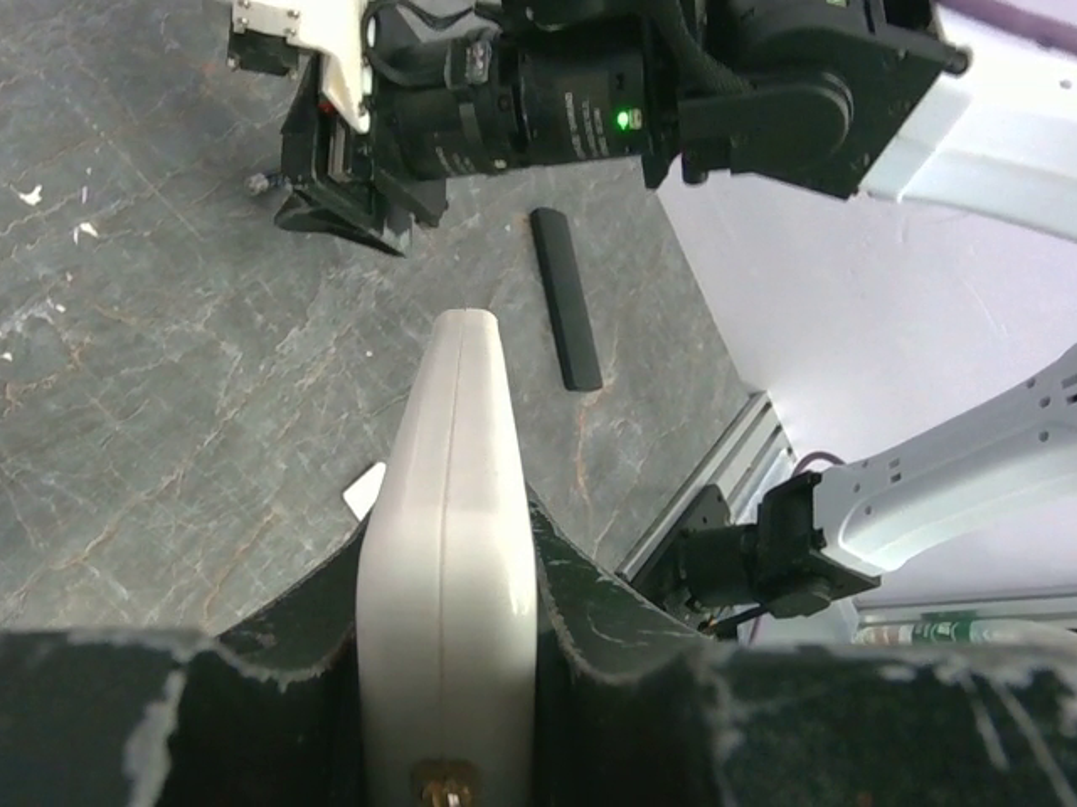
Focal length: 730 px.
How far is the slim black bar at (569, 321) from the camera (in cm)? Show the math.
Physical size ≈ 15.1 cm
Edges: (545, 208), (585, 391)
Apparent size = sqrt((585 - 545)^2 + (391 - 208)^2) = 187 px
Depth = focal length * physical size / apparent size = 730 * 15.1 / 187 = 58.9 cm
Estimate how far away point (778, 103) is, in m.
0.238
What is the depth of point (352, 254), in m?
0.440
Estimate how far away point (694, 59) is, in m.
0.244
